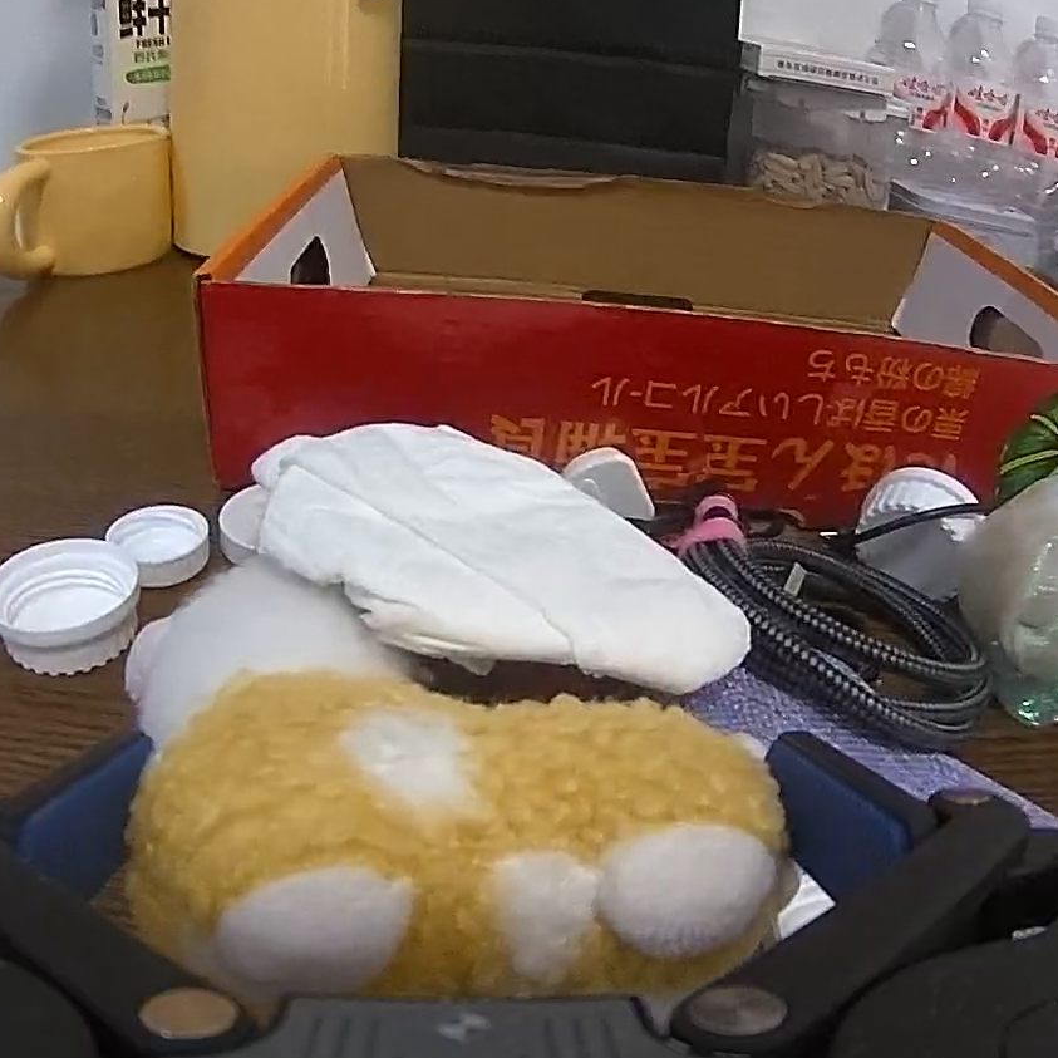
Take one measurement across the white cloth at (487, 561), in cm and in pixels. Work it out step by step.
True span ≈ 10.9 cm
Edges: (255, 474), (742, 658)
Span in pixels = sqrt((742 - 255)^2 + (658 - 474)^2) = 521 px
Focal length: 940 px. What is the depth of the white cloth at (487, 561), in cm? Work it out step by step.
Depth = focal length * true span / span in pixels = 940 * 10.9 / 521 = 19.7 cm
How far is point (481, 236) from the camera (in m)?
0.47
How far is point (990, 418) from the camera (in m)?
0.27
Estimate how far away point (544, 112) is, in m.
0.61
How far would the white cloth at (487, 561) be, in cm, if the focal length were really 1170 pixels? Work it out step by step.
Depth = focal length * true span / span in pixels = 1170 * 10.9 / 521 = 24.5 cm
